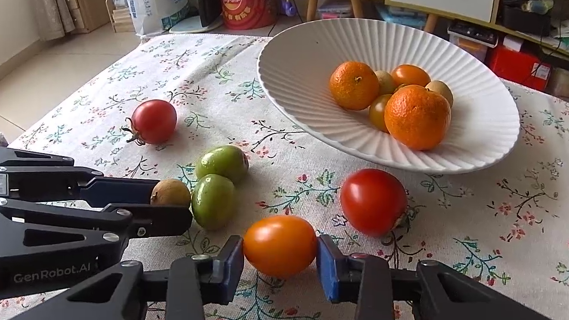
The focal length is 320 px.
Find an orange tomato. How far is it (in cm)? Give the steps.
Location: (280, 244)
Edges: (280, 215), (280, 279)
Span in the image = 279 − 215 = 64 px
Physical span ≈ 2.8 cm
Distance = focal length × physical span / span in the image = 320 × 2.8 / 64 = 14.0 cm
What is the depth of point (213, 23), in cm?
131.2
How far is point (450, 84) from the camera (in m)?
0.248
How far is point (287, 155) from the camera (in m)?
0.225
